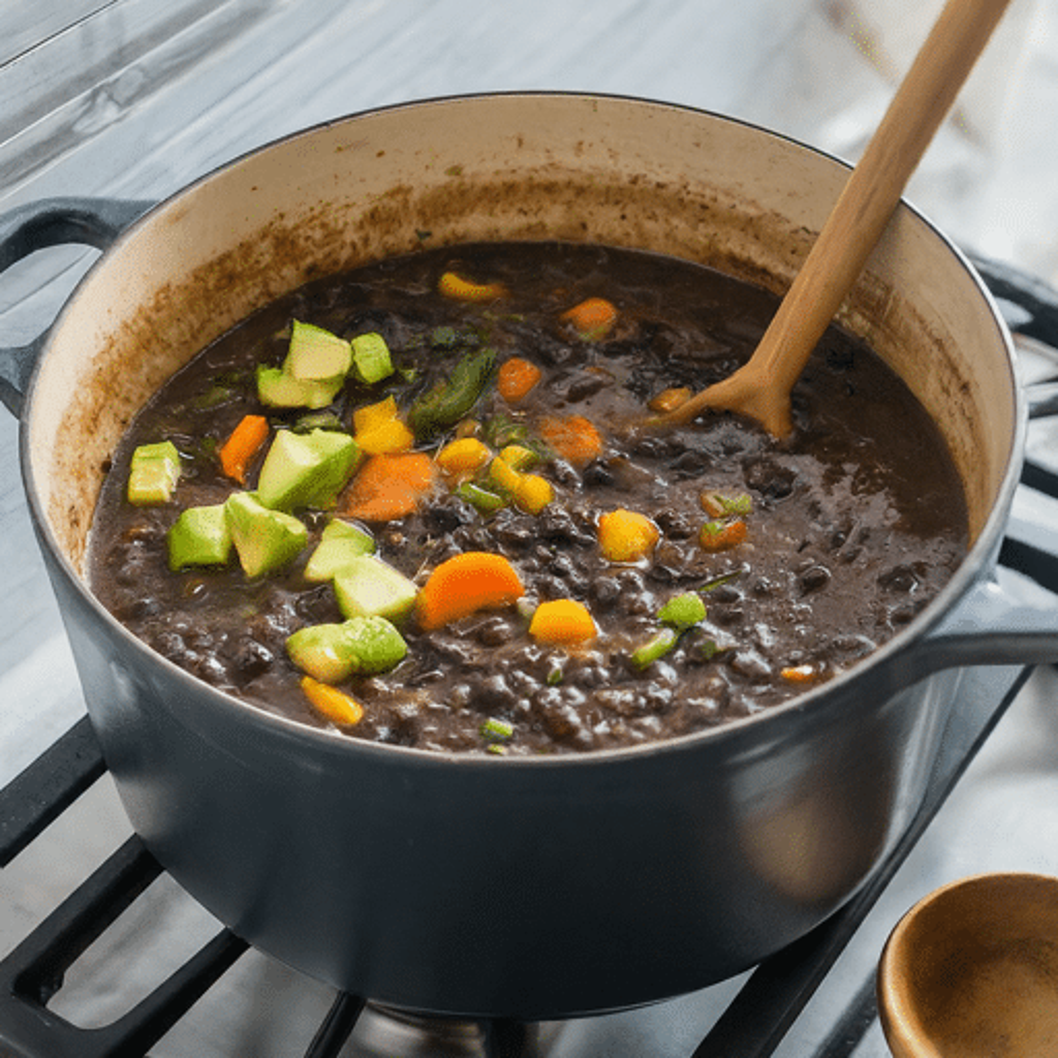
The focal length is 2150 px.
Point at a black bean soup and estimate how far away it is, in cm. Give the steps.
Location: (517, 505)
Endpoints: (102, 505), (963, 505)
Apparent span = 963 − 102 = 861 px
True span ≈ 22.9 cm
Distance from the camera = focal length × true span / apparent span = 2150 × 22.9 / 861 = 57.2 cm
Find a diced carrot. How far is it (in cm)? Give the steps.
Location: (468, 587)
Endpoints: (418, 608), (513, 569)
Apparent span = √((513 − 418)² + (608 − 569)²) = 103 px
True span ≈ 2.6 cm
Distance from the camera = focal length × true span / apparent span = 2150 × 2.6 / 103 = 54.3 cm
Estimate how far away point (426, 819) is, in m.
0.443
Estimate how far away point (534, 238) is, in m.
0.678
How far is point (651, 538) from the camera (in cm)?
56.3
